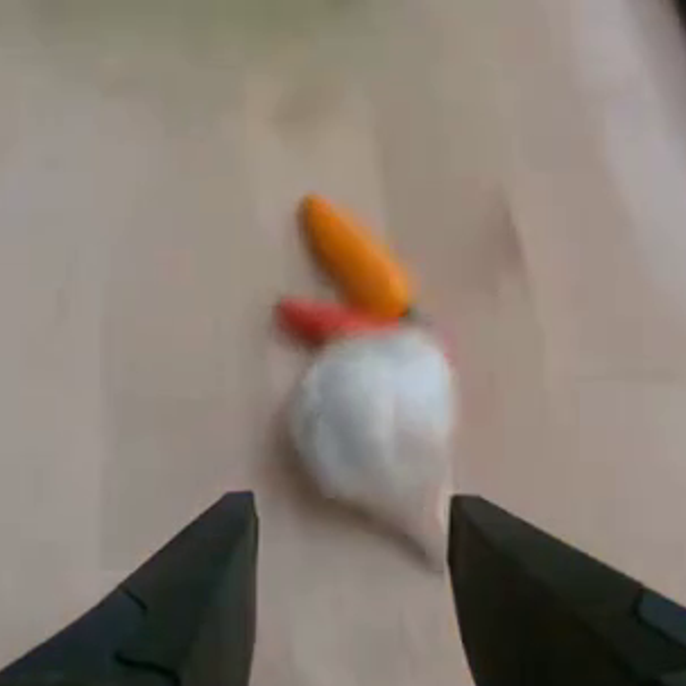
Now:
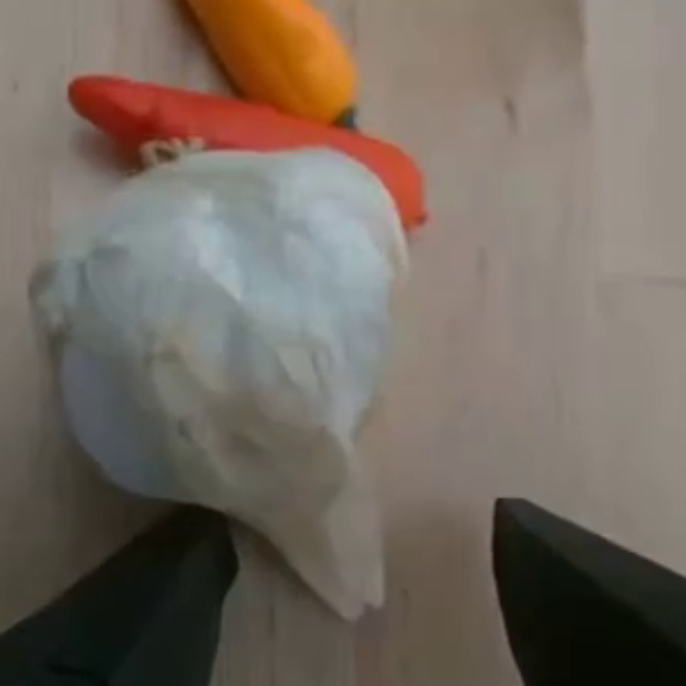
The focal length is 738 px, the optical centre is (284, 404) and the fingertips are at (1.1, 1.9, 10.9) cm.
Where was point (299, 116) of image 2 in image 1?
[388, 306]
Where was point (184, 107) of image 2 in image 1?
[335, 312]
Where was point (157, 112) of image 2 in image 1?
[324, 316]
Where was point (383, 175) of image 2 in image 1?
[436, 341]
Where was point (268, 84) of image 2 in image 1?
[371, 295]
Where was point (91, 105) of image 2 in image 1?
[294, 310]
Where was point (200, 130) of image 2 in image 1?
[345, 324]
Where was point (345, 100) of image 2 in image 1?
[409, 301]
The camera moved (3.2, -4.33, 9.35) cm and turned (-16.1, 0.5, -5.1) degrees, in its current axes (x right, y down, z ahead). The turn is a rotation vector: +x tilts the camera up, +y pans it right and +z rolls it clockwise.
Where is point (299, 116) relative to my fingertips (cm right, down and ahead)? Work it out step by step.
In image 1: (388, 306)
Lens distortion: small
With the camera's turn undone = (388, 306) rotated by (16.1, -0.5, 5.1) degrees = (408, 92)
Shift in x = 408 - 299 = 109 px
Pixels from centre = 408 - 284 = 124 px
Depth = (focal length * move right - pixels from centre * move ahead) / shift = (738 * 3.2 - 124 * 9.35) / 109 = (2361.6 - 1159.4) / 109 = 1202.2 / 109 = 11.0 cm
Right of the camera = (x - centre x) * depth / focal length = (299 - 284) * 11.0 / 738 = 0.2 cm
Down from the camera = (y - centre y) * depth / focal length = (116 - 404) * 11.0 / 738 = -4.3 cm
From the fingertips = (right, down, depth) - fingertips = (0.2, -4.3, 11.0) - (1.1, 1.9, 10.9) = (-0.9, -6.2, 0.1) cm
Is that point where the fingertips would close? no
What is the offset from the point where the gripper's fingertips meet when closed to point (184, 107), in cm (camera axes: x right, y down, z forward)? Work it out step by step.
In image 1: (335, 312)
Lens distortion: small
With the camera's turn undone = (335, 312) rotated by (16.1, -0.5, 5.1) degrees = (351, 93)
Shift in x = 351 - 184 = 167 px
Pixels from centre = 351 - 284 = 67 px
Depth = (focal length * move right - pixels from centre * move ahead) / shift = (738 * 3.2 - 67 * 9.35) / 167 = (2361.6 - 626.45) / 167 = 1735.15 / 167 = 10.4 cm
Right of the camera = (x - centre x) * depth / focal length = (184 - 284) * 10.4 / 738 = -1.4 cm
Down from the camera = (y - centre y) * depth / focal length = (107 - 404) * 10.4 / 738 = -4.2 cm
From the fingertips = (right, down, depth) - fingertips = (-1.4, -4.2, 10.4) - (1.1, 1.9, 10.9) = (-2.5, -6.1, -0.5) cm
Is that point where the fingertips would close? no
